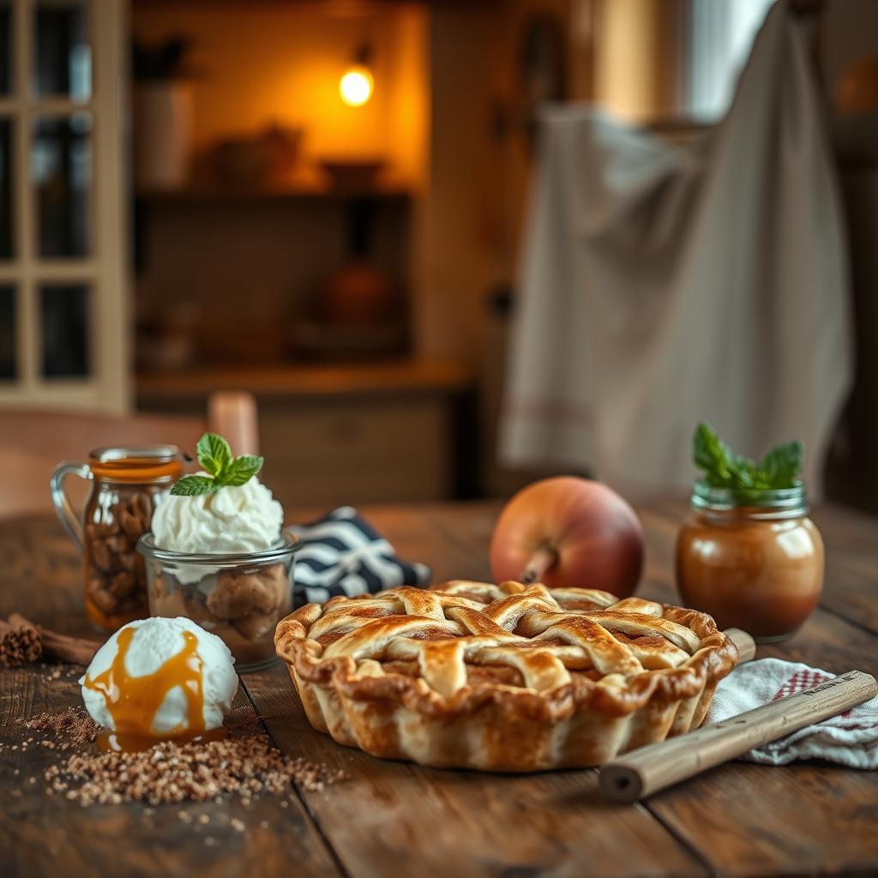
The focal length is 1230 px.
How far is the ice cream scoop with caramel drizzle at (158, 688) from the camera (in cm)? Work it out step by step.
Edges: (79, 680), (238, 680)
Actual size ≈ 9.3 cm
Size in the image = 238 - 79 = 159 px
Depth = focal length × actual size / size in the image = 1230 × 9.3 / 159 = 71.9 cm
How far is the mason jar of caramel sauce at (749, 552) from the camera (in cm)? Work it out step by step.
Edges: (774, 491), (774, 639)
Actual size ≈ 11.5 cm
Size in the image = 639 - 491 = 148 px
Depth = focal length × actual size / size in the image = 1230 × 11.5 / 148 = 95.6 cm
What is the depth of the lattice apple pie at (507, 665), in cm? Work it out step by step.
Edges: (274, 636), (740, 662)
Actual size ≈ 26.7 cm
Size in the image = √((740 - 274)² + (662 - 636)²) = 467 px
Depth = focal length × actual size / size in the image = 1230 × 26.7 / 467 = 70.3 cm
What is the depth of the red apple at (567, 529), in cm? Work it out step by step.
Edges: (491, 539), (644, 539)
Actual size ≈ 13.0 cm
Size in the image = 644 - 491 = 153 px
Depth = focal length × actual size / size in the image = 1230 × 13.0 / 153 = 104.5 cm
